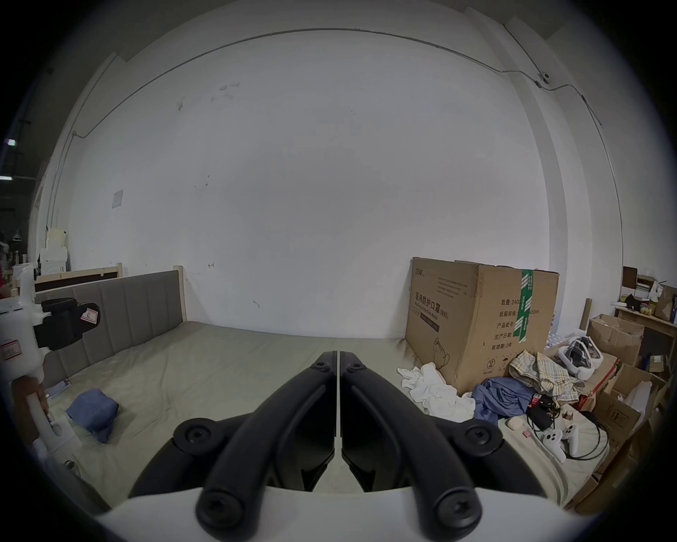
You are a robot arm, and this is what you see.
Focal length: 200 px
How far apart, point to point, are point 398,205 and point 341,289 (cm)? A rough figure will do.
59 cm
What is the direct line distance between point 489,379 and point 246,325 (cm)? A rough figure will do.
132 cm
Is point 489,379 located more distant from the camera compared to point 357,154? Yes or no?
No
Report the point-to-point distance between point 422,221 and point 248,202. Report lengths in cm. A rough figure will do.
106 cm
What is the distance between the camera and point 398,205 (cm)? A rough figure will do.
110 cm
What's the z-distance of point 246,325 from the camera (cm)? A rough figure will do.
117 cm
